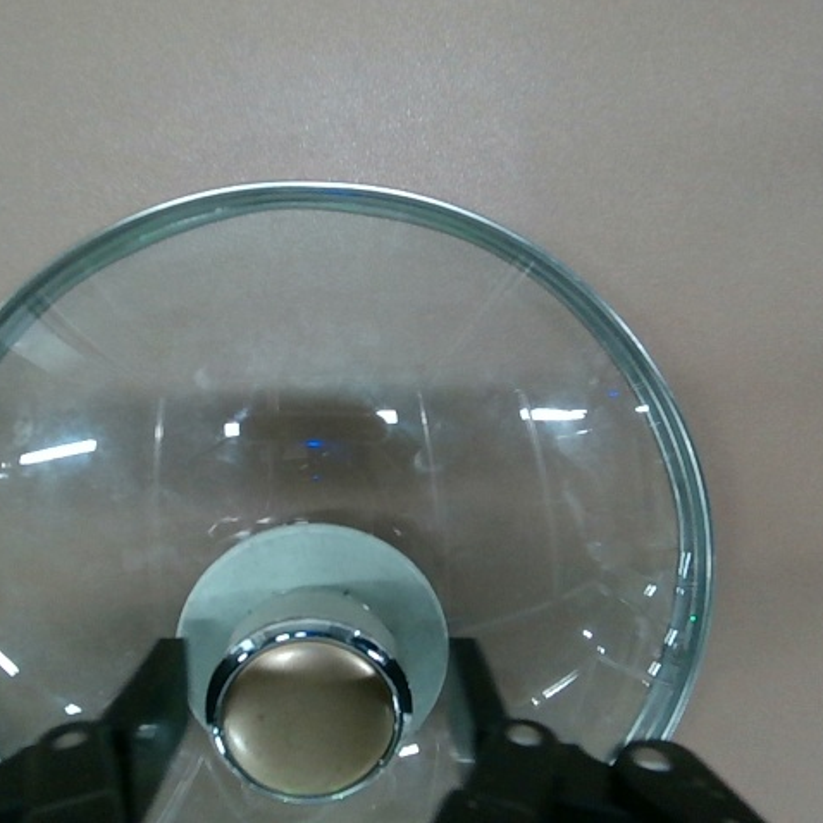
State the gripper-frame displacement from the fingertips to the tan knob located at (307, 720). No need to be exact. Left by 0 centimetres, down by 0 centimetres, back by 2 centimetres.
